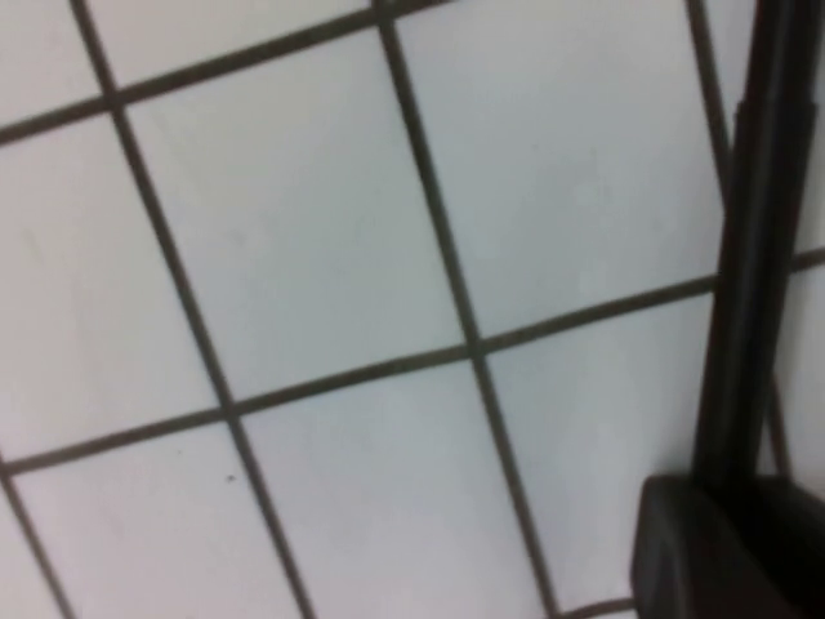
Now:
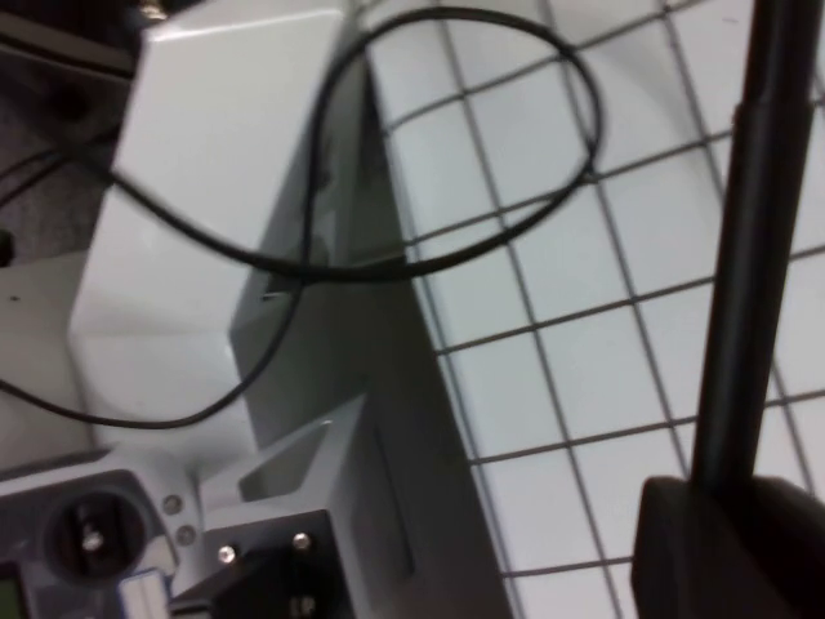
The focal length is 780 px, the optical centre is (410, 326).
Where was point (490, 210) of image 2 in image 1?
out of view
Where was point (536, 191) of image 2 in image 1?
out of view
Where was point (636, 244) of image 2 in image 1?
out of view
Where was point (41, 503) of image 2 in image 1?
out of view
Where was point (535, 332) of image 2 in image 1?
out of view
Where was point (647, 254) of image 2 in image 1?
out of view
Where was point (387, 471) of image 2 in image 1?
out of view
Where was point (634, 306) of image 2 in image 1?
out of view
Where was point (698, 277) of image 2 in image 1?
out of view
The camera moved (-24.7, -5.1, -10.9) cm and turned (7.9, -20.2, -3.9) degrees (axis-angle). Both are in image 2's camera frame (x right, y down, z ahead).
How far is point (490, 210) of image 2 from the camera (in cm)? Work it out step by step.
Same point in image 1: out of view, so can't triangulate
Depth by eye ≈ 33.9 cm
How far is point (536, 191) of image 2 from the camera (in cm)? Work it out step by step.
Same point in image 1: out of view, so can't triangulate
Depth by eye ≈ 33.1 cm
